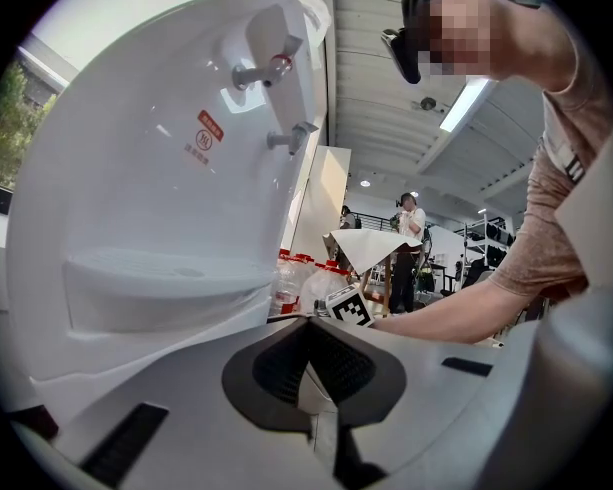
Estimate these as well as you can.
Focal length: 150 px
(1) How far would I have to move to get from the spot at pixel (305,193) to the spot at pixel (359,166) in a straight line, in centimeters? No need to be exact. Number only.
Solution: 205
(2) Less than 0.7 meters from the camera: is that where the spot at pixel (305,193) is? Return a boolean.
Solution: false
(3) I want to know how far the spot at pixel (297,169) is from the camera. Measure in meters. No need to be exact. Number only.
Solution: 0.29
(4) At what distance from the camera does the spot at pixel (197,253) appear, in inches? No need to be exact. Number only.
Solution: 5
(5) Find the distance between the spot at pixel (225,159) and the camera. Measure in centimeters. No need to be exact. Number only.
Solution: 14
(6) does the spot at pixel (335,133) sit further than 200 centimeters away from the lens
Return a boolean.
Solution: true
